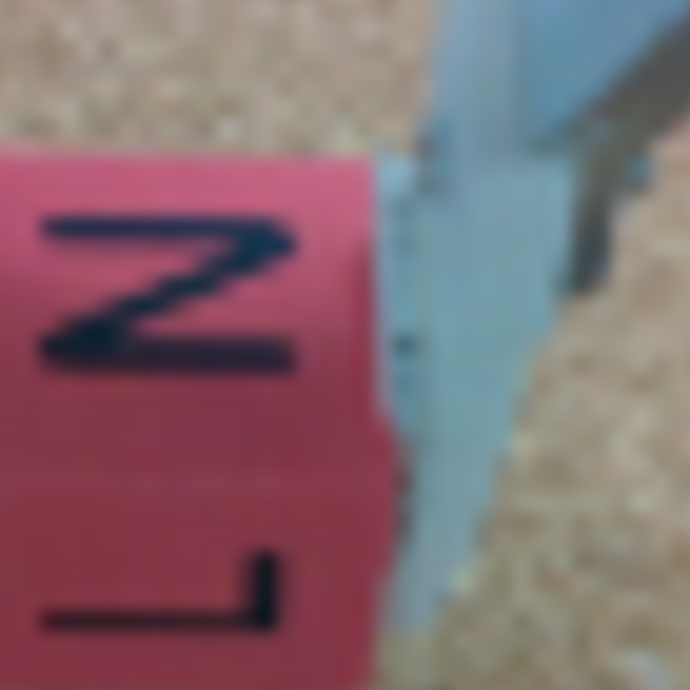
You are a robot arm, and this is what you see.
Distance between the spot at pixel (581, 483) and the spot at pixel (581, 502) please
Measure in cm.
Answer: 0.3 cm
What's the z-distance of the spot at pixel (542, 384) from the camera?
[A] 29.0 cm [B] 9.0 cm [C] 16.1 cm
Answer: [A] 29.0 cm
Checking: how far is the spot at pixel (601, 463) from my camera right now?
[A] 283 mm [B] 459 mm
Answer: [A] 283 mm
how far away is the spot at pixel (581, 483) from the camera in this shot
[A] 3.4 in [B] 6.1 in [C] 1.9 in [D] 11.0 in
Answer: [D] 11.0 in
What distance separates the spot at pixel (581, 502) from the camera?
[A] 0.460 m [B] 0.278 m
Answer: [B] 0.278 m
